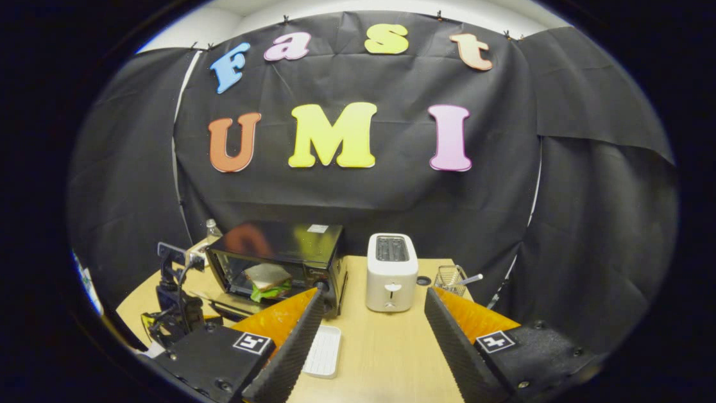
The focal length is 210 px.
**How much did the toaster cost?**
Can't tell from the photo.

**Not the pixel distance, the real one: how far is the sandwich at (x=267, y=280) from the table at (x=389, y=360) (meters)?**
0.387 m.

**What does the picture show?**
A fisheye view past two open gripper fingers shows a light wooden table with a black oven, a sandwich and a white toaster, in front of a black curtain with colorful letters spelling "Fast UMI".

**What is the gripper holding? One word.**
Nothing

